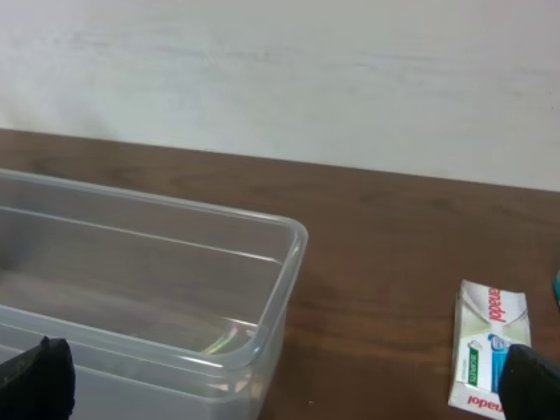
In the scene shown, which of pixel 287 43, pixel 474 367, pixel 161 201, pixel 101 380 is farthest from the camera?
pixel 287 43

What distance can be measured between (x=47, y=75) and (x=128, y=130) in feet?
0.461

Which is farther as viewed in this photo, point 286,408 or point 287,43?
point 287,43

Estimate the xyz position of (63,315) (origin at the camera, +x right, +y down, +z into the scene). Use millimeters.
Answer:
(-170, 83, 338)

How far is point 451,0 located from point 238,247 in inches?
15.64

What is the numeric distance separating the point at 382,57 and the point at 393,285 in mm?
301

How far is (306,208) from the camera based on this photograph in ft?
1.672

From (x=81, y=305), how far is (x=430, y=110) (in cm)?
46.4

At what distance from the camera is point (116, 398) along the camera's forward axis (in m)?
0.232

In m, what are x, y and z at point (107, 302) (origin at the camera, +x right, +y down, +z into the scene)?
(-0.142, 0.076, 0.355)

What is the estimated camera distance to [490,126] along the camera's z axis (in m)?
0.556

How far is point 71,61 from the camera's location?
627 mm

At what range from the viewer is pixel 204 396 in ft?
0.689

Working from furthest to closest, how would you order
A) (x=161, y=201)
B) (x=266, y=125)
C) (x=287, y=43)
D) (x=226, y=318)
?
(x=266, y=125) > (x=287, y=43) > (x=226, y=318) > (x=161, y=201)

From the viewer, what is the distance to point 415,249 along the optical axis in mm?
445

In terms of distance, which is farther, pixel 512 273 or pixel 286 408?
pixel 512 273

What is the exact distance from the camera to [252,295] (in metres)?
0.334

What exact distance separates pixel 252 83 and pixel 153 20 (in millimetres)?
152

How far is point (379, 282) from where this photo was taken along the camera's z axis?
0.394 metres

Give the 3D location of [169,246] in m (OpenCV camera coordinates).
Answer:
(-0.084, 0.028, 0.331)

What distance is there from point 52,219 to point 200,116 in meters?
0.325

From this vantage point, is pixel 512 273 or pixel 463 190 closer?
pixel 512 273

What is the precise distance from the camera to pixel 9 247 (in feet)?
1.210
